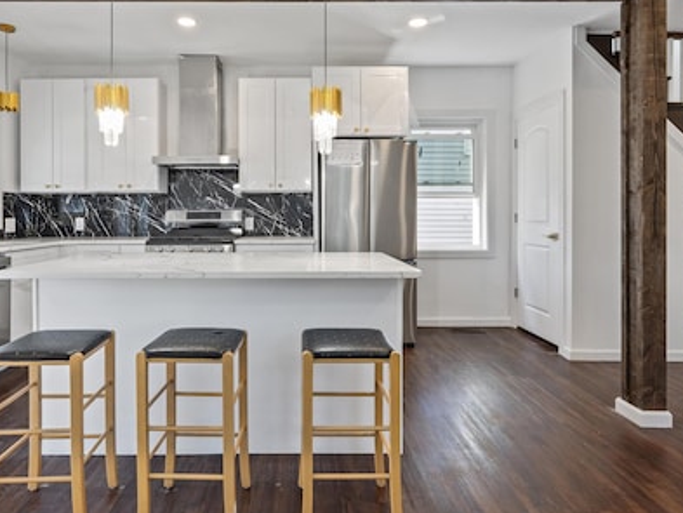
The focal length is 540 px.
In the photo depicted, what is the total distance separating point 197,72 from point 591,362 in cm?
408

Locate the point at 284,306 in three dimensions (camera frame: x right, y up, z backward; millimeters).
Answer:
(-283, -239, -2634)

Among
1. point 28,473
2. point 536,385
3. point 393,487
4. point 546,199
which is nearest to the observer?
point 393,487

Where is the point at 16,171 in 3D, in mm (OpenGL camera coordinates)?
(-2963, 780, -4742)

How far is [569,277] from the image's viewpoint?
4.36 m

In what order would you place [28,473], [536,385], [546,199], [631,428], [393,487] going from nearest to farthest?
1. [393,487]
2. [28,473]
3. [631,428]
4. [536,385]
5. [546,199]

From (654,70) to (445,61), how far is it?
2291 millimetres

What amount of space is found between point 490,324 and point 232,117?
3.23 m

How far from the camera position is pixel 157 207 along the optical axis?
511cm

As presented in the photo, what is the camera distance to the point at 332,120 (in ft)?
8.54

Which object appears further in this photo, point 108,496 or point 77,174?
point 77,174

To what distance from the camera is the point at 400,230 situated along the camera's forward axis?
467cm

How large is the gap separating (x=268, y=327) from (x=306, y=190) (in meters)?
2.44

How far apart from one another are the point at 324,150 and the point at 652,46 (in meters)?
1.90

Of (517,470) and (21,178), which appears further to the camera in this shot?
(21,178)

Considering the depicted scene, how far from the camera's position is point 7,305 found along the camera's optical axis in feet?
12.2

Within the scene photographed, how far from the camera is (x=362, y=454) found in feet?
8.81

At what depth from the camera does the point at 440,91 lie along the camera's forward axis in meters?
5.22

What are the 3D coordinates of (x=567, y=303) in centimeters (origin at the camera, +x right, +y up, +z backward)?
(179, -36, -440)

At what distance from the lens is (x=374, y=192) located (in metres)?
4.63

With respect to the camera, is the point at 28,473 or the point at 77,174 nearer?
the point at 28,473

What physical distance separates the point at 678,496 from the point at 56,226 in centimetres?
507

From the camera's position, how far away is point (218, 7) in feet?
11.8
